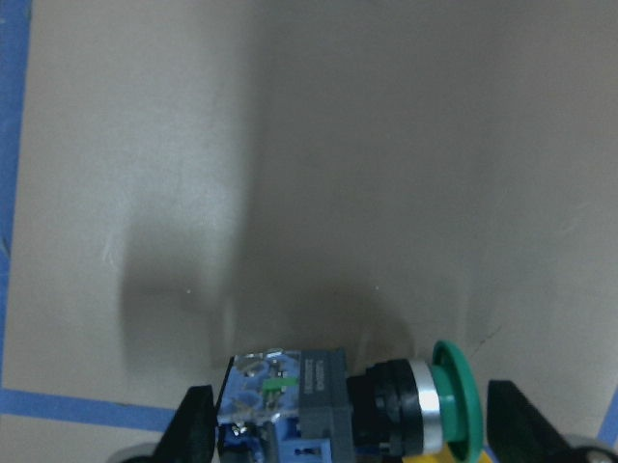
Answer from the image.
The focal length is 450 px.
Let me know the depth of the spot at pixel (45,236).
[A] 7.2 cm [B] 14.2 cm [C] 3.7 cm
B
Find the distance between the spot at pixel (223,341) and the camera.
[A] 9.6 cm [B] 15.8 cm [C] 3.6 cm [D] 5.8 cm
B
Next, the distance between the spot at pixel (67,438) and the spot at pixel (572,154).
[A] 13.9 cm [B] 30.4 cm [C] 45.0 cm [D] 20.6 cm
D
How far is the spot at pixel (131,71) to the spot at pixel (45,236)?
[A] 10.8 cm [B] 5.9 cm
B
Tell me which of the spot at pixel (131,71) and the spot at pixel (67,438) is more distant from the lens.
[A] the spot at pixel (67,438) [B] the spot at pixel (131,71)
A
